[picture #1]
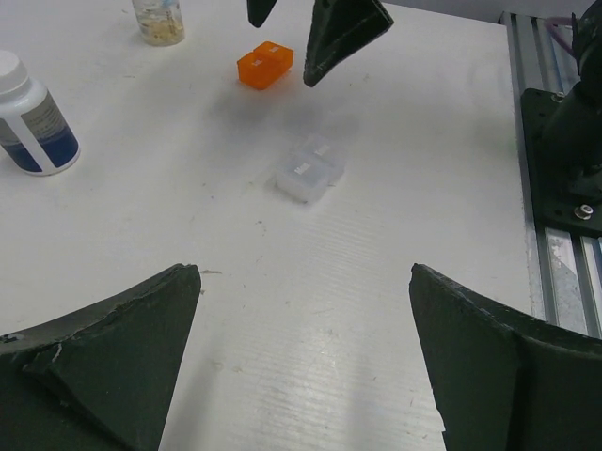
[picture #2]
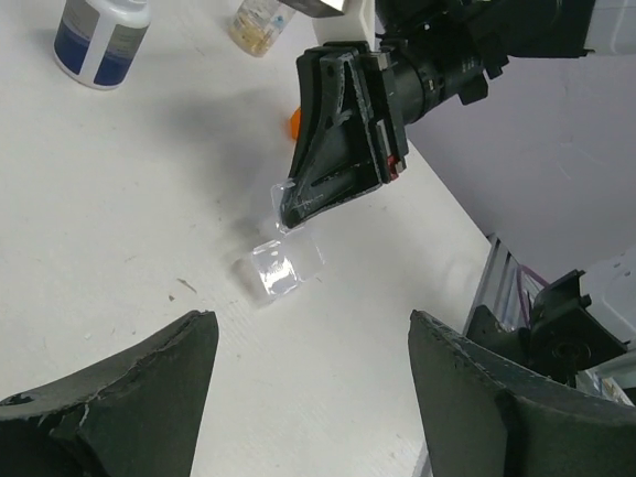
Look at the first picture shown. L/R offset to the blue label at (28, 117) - 20.5 centimetres left
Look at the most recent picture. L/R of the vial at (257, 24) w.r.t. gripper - left
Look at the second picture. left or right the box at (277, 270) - left
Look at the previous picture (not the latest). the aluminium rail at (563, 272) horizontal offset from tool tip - 20.7 centimetres right
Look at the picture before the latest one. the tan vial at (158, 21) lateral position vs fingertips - 16.7 centimetres left
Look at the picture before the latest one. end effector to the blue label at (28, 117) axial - 15.3 centimetres
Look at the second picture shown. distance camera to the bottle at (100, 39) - 29.0 centimetres
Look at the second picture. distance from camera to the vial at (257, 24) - 46.0 centimetres
